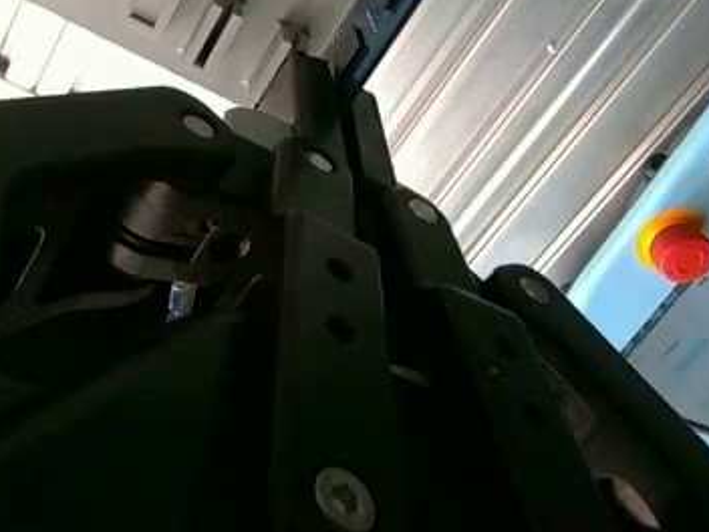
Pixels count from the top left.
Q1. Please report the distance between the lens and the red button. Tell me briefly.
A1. Looks like 39.2 centimeters.

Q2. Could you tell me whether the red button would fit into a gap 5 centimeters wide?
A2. yes

